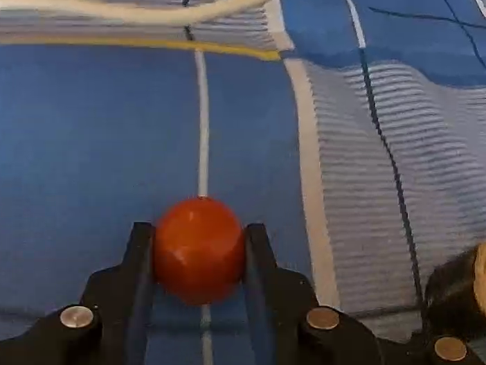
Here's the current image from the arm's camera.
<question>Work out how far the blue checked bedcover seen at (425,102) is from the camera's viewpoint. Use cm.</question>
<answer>17.0 centimeters.</answer>
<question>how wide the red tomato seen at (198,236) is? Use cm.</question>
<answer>2.4 centimeters.</answer>
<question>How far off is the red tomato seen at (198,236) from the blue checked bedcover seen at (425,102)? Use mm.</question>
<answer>126 millimeters.</answer>
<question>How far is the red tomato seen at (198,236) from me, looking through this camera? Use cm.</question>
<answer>10.6 centimeters.</answer>
